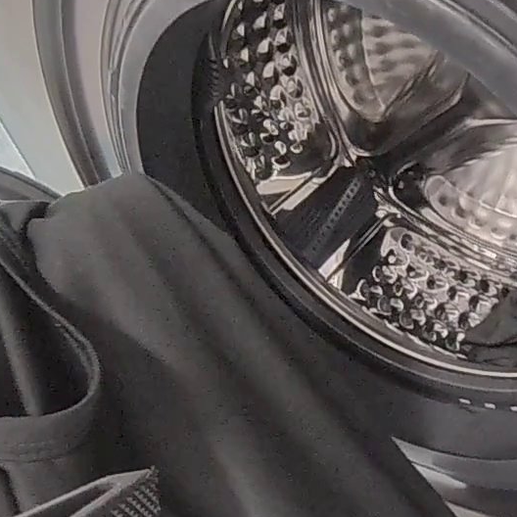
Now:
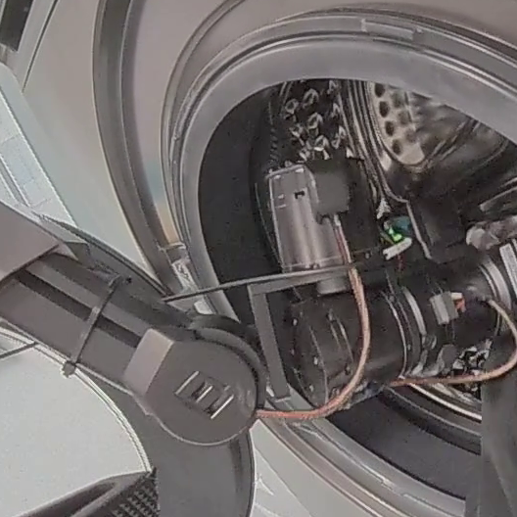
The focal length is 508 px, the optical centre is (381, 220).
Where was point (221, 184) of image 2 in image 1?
[165, 123]
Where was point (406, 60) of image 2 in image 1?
out of view
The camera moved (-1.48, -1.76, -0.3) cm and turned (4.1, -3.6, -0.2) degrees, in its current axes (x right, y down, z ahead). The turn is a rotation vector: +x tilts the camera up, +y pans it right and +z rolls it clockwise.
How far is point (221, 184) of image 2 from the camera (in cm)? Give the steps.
Same point in image 1: (165, 123)
Lens distortion: too large to triangulate
Depth ≈ 29.5 cm
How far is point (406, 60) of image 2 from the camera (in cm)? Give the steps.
Same point in image 1: out of view, so can't triangulate
Depth ≈ 15.5 cm
